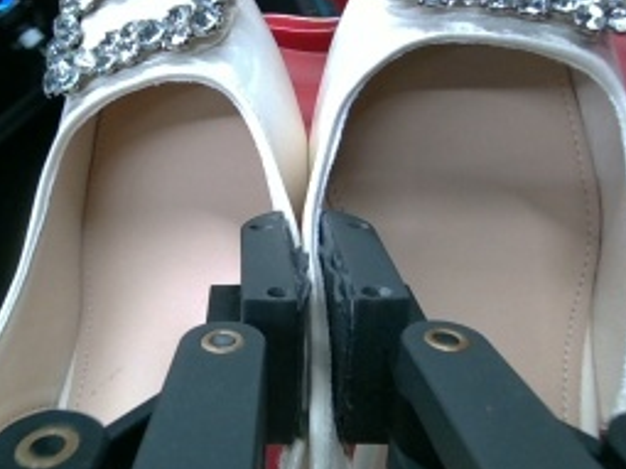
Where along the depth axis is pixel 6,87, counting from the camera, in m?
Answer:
Around 0.996 m.
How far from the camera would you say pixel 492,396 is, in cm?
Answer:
Around 6.5 cm.
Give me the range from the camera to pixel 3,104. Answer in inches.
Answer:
Around 39.1 in.
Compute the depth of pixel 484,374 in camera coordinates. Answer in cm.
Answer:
Around 6.9 cm.
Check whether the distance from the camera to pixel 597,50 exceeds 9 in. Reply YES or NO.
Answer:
NO.
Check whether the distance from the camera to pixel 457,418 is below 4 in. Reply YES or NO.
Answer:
YES.
